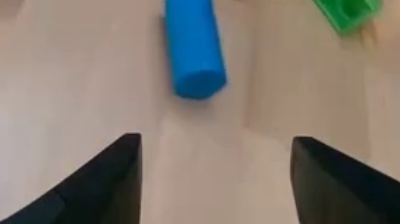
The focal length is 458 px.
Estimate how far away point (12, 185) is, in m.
0.20
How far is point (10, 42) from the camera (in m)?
0.23
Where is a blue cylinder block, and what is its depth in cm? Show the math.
Pixel: (195, 40)
Edges: (167, 45), (218, 37)
Size in pixels = √((218 − 167)² + (45 − 37)²) = 52 px
True size ≈ 2.9 cm
Distance from the camera = focal length × true size ÷ size in pixels = 458 × 2.9 ÷ 52 = 25.5 cm
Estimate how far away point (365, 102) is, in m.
0.32
